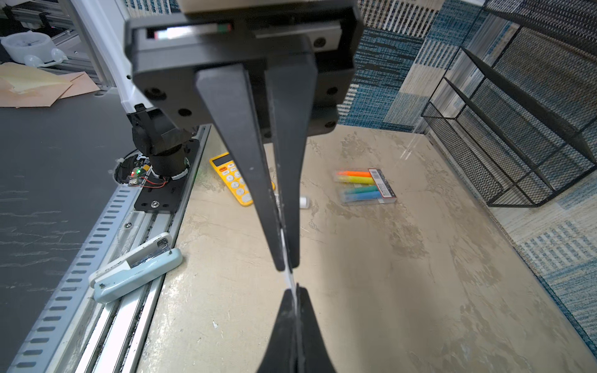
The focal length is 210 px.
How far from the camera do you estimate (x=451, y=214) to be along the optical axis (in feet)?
1.670

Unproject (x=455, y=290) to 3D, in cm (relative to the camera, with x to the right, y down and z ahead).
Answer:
(29.3, 18.3, 38.4)

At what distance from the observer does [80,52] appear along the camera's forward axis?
67.8cm

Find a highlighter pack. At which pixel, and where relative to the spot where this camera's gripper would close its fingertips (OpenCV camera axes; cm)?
(367, 187), offset (17.1, -4.2, 40.4)

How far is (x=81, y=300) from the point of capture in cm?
28.3

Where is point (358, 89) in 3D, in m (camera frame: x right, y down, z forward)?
(0.203, -0.286, 0.680)

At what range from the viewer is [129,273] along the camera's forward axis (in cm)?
28.7

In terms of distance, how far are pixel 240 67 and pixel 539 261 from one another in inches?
27.45

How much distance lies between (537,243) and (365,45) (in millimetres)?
608

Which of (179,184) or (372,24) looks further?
(372,24)

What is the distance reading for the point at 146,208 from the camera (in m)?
0.375

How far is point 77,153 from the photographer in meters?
0.431

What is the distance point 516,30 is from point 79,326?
0.994 meters

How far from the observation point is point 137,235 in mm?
350

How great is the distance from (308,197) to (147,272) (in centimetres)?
30.6

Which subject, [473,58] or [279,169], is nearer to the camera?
[279,169]

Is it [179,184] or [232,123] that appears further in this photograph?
[179,184]

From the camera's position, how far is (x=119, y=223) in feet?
1.169
